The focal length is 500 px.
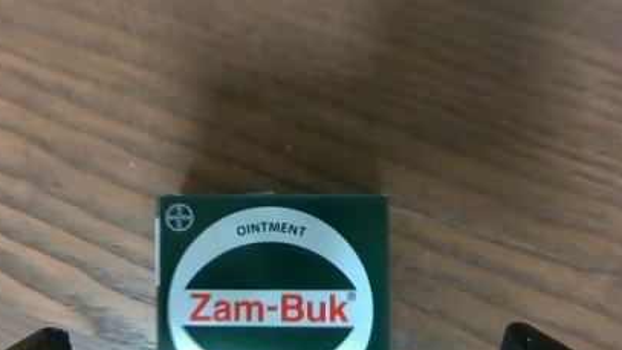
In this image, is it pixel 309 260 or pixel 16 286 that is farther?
pixel 16 286

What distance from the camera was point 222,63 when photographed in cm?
16.3

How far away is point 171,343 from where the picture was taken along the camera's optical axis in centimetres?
13.0

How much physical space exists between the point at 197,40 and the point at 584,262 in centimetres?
14.4

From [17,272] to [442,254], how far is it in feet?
0.46

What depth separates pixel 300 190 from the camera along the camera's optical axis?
162mm

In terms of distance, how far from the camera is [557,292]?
0.534ft

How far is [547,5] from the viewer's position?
0.17m

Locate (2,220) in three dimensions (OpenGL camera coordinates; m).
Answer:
(-0.104, -0.015, -0.159)

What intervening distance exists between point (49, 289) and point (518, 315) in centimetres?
15.3

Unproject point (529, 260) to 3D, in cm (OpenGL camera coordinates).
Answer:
(6.9, -2.7, -16.3)

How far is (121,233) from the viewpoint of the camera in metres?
0.16

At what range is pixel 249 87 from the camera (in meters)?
0.16

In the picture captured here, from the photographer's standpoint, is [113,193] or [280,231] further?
[113,193]

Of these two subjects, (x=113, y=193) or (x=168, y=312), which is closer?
(x=168, y=312)

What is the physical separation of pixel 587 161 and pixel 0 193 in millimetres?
193

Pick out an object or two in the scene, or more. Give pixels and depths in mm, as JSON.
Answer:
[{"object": "green Zam-Buk ointment box", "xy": [274, 312], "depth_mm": 132}]

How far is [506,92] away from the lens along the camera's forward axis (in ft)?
0.54
